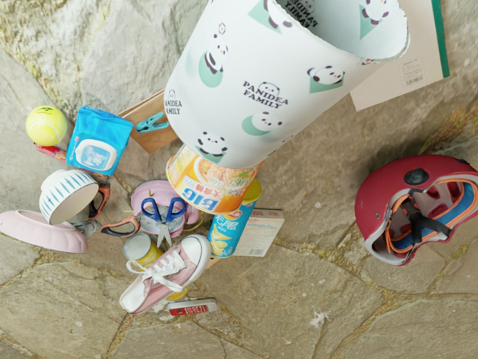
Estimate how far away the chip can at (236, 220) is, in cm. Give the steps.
Edges: (255, 177), (218, 257)
Actual size across the view ≈ 18.1 cm
Size in pixels = sqrt((255 - 218)^2 + (257 - 177)^2) = 88 px
Focal length ≈ 530 px
Depth = focal length * actual size / size in pixels = 530 * 18.1 / 88 = 109.0 cm
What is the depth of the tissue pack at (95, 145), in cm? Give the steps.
Edges: (106, 111), (88, 170)
Actual size across the view ≈ 10.4 cm
Size in pixels = sqrt((106 - 88)^2 + (170 - 111)^2) = 62 px
Depth = focal length * actual size / size in pixels = 530 * 10.4 / 62 = 88.9 cm
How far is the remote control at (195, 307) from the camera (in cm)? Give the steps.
Edges: (168, 309), (216, 303)
Actual size across the view ≈ 13.5 cm
Size in pixels = sqrt((216 - 168)^2 + (309 - 303)^2) = 48 px
Depth = focal length * actual size / size in pixels = 530 * 13.5 / 48 = 149.1 cm
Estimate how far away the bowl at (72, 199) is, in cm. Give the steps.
Edges: (41, 190), (98, 190)
Actual size across the view ≈ 10.7 cm
Size in pixels = 98 - 41 = 57 px
Depth = focal length * actual size / size in pixels = 530 * 10.7 / 57 = 99.5 cm
